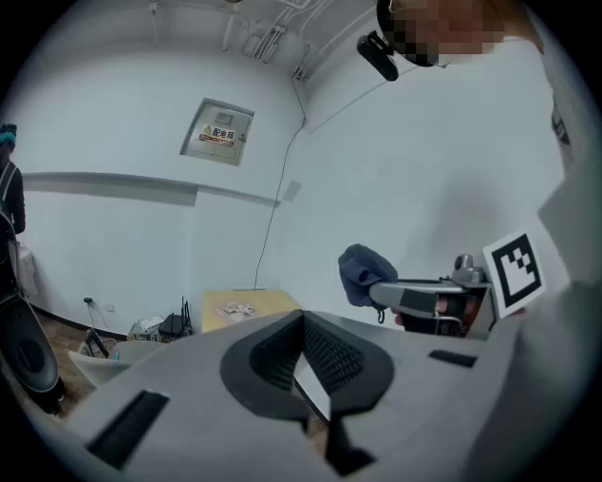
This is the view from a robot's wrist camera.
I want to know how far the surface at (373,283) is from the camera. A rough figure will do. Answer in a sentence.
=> Looking through the camera, the surface at (373,283) is about 155 millimetres away.
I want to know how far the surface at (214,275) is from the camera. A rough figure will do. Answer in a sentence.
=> Looking through the camera, the surface at (214,275) is about 1017 millimetres away.
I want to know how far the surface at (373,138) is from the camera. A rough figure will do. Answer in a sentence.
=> Looking through the camera, the surface at (373,138) is about 613 millimetres away.
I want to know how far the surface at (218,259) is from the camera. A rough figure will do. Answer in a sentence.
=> Looking through the camera, the surface at (218,259) is about 1028 millimetres away.
